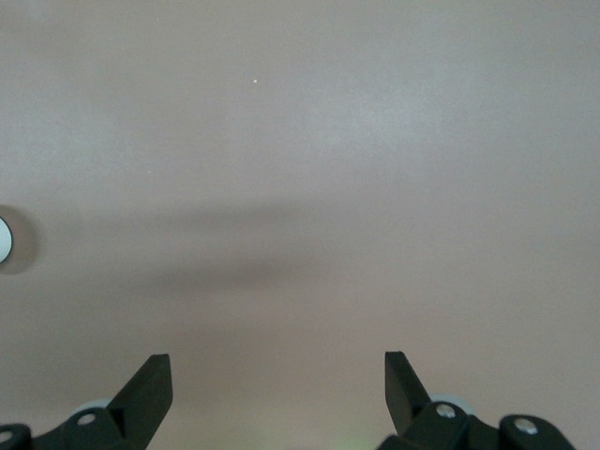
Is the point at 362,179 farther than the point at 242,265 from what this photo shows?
No

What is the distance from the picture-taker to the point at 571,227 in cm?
57.8

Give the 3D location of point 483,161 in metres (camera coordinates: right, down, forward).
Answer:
(0.283, -0.101, 0.565)

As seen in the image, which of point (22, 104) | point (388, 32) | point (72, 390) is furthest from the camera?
point (72, 390)

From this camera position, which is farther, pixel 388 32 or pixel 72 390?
pixel 72 390

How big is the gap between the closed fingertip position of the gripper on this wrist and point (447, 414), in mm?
81

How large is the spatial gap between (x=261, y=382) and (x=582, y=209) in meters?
0.61

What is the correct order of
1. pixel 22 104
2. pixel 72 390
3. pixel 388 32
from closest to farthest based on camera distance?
pixel 388 32 → pixel 22 104 → pixel 72 390

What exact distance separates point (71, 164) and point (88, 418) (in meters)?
0.61

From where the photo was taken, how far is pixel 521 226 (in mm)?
581

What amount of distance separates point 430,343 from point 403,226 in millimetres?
215

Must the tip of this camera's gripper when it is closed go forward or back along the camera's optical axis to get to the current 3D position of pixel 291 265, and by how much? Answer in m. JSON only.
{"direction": "forward", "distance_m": 0.448}

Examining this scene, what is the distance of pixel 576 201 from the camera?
1.869ft

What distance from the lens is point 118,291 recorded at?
0.64 metres

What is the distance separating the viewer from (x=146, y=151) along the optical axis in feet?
1.92

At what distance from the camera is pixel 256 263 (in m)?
0.61

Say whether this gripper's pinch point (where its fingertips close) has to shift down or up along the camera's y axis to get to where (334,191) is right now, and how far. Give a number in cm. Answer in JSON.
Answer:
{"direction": "up", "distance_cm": 11.6}

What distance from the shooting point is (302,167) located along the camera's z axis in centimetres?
57.9

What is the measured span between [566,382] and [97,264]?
2.774 feet

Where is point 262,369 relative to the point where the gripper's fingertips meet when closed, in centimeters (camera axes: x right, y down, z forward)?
(-6.2, 19.9, 48.9)

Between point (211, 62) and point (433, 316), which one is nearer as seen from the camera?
point (211, 62)

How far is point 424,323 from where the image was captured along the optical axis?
62.1 cm

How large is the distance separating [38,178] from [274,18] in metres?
0.47

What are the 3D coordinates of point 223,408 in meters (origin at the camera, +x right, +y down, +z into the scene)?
(-0.147, 0.339, 0.671)

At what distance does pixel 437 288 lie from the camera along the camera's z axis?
60.8cm

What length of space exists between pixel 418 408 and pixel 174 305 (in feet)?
1.94

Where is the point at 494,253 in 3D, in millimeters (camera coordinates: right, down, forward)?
(315, 45, 592)
